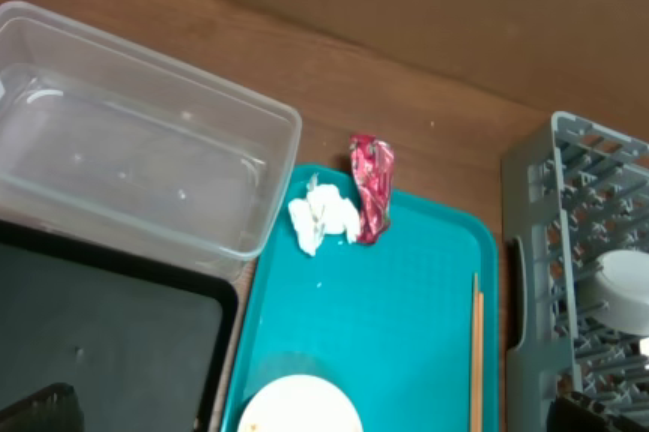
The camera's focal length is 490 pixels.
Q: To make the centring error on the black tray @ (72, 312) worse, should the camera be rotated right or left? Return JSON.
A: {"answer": "right"}
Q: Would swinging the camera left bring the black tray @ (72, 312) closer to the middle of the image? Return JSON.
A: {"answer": "yes"}
